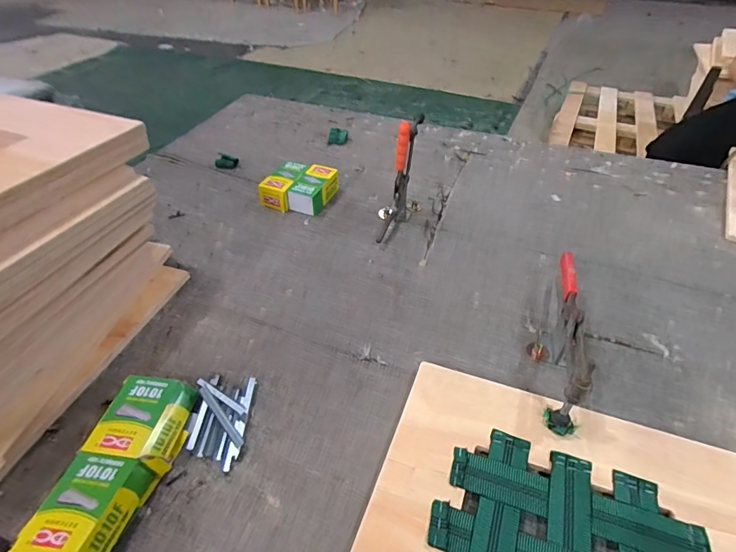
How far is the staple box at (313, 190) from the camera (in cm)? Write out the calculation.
Endpoints: (334, 168), (294, 212)
Real span: about 13.2 cm
Span in pixels = sqrt((334 - 294)^2 + (212 - 168)^2) = 59 px
Focal length: about 430 px
Depth = focal length * real span / span in pixels = 430 * 13.2 / 59 = 96.2 cm
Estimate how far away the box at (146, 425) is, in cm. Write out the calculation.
Endpoints: (187, 384), (157, 474)
Real span: about 12.5 cm
Span in pixels = sqrt((187 - 157)^2 + (474 - 384)^2) = 95 px
Depth = focal length * real span / span in pixels = 430 * 12.5 / 95 = 56.6 cm
